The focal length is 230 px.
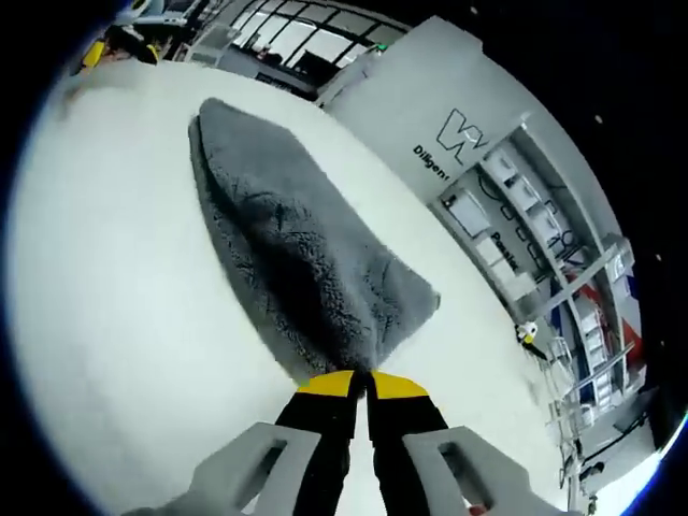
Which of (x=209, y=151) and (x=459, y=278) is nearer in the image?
(x=209, y=151)

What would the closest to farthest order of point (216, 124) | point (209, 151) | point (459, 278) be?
point (209, 151) → point (216, 124) → point (459, 278)

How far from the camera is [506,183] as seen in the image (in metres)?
1.703

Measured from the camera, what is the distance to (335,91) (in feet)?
6.335

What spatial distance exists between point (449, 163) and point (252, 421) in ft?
8.628

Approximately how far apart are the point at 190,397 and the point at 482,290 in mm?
750

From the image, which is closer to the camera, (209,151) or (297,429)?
(297,429)

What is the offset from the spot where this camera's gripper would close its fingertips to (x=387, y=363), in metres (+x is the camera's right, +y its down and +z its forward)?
(0.016, 0.027, 0.053)

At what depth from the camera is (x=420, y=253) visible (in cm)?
42.9

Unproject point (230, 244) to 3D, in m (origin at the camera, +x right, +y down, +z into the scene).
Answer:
(-0.088, -0.016, 0.143)

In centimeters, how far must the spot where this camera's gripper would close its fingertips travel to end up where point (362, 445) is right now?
6.3

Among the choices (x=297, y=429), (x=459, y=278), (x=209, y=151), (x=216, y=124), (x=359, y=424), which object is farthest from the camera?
(x=459, y=278)

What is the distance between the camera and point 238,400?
0.091 meters

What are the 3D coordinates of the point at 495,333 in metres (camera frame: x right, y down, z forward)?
(0.352, 0.168, 0.481)

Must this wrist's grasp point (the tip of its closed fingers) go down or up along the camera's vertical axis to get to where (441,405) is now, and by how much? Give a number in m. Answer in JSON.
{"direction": "down", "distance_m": 0.086}

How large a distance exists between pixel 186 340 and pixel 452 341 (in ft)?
1.015

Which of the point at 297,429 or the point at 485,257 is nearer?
the point at 297,429

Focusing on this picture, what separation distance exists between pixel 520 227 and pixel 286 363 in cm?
271.7

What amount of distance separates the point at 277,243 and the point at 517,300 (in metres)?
2.619

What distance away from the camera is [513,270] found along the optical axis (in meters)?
2.189

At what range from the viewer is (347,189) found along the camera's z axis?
0.377m

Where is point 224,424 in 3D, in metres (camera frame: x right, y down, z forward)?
(-0.064, 0.077, 0.077)

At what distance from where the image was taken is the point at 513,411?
11.83 inches

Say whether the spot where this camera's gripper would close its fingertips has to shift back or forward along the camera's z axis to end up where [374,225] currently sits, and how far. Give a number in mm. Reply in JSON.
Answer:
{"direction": "forward", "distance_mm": 227}

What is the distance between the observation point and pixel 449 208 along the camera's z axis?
77.69 inches

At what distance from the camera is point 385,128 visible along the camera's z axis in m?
2.241

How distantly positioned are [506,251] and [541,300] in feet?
2.617
